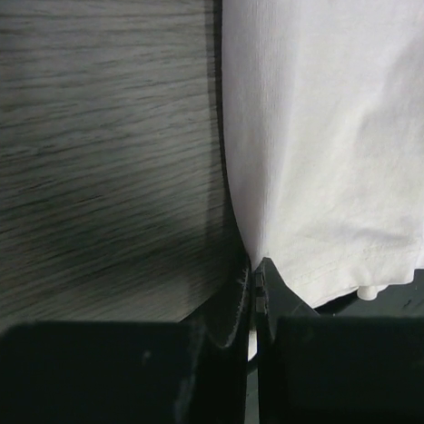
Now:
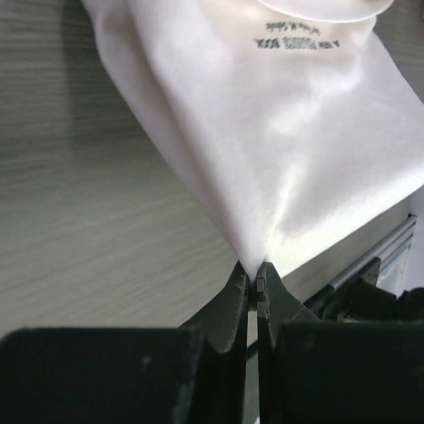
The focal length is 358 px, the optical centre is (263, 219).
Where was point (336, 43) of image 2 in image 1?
out of view
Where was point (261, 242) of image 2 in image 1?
moved
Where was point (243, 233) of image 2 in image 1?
moved
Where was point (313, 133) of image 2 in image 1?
out of view
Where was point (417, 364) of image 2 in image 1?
on the gripper
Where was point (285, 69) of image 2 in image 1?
out of view
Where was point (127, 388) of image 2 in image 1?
on the gripper
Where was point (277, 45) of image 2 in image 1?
out of view
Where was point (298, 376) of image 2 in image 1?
on the gripper
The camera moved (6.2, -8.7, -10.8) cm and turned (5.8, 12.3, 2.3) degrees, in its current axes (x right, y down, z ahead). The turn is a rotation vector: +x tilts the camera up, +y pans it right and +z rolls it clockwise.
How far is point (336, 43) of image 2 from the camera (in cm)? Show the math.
Match in image 1: out of view, so can't triangulate
Estimated depth ≈ 25.3 cm
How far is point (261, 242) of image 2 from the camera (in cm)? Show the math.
Match in image 1: it moved, so can't triangulate
Estimated depth ≈ 14.7 cm
